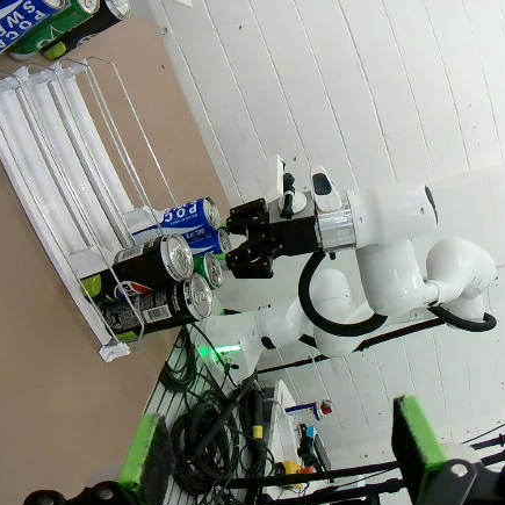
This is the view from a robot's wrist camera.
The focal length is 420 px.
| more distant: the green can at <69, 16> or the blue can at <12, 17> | The green can. |
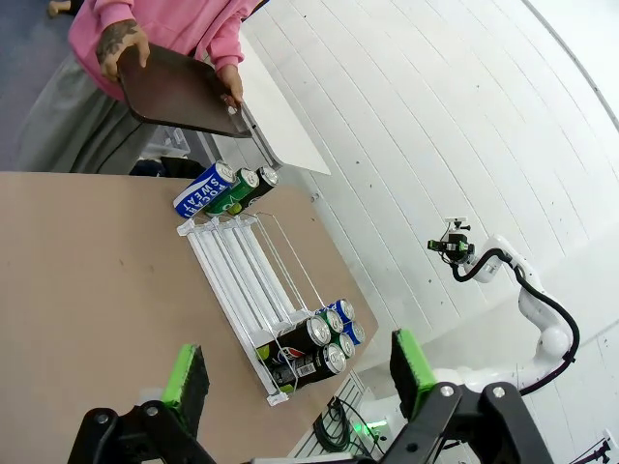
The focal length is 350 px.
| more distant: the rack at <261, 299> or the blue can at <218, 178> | The rack. |
